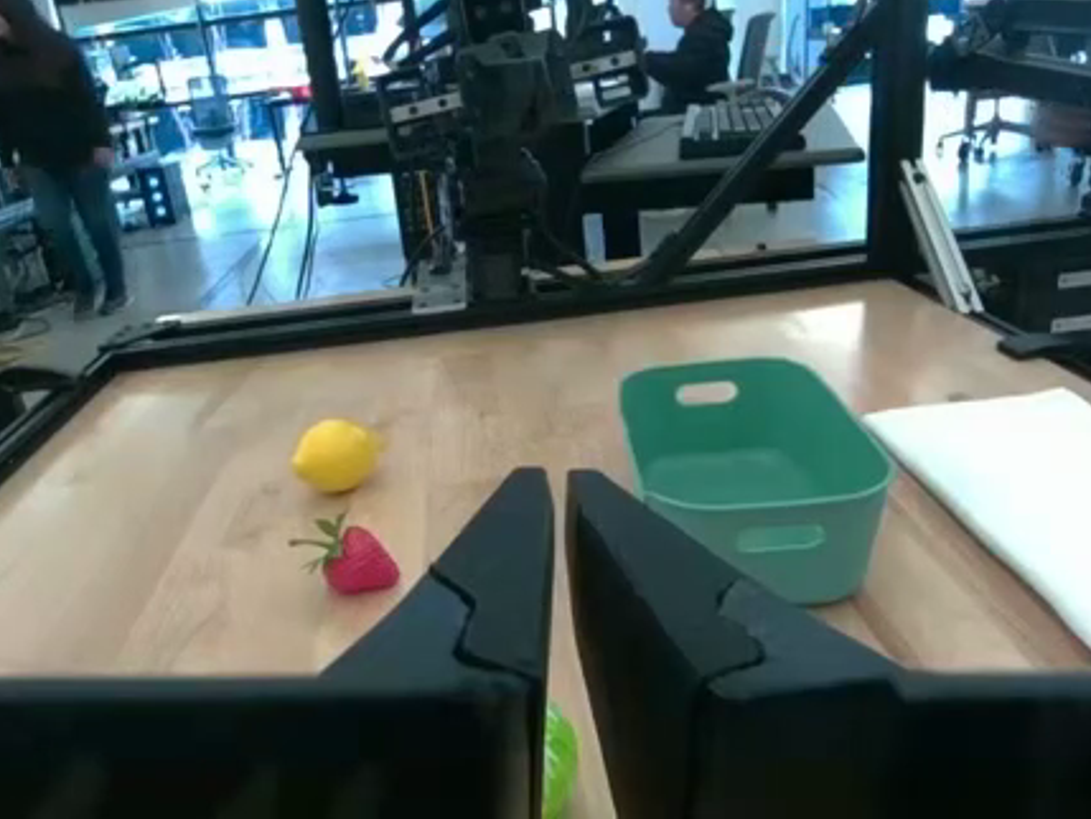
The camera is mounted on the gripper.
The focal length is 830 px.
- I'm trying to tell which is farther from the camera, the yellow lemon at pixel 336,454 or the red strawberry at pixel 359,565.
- The yellow lemon sits farther back.
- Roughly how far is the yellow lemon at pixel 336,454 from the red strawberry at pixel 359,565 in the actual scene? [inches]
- Close to 4.0 in.
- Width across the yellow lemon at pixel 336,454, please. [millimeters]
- About 45 mm.
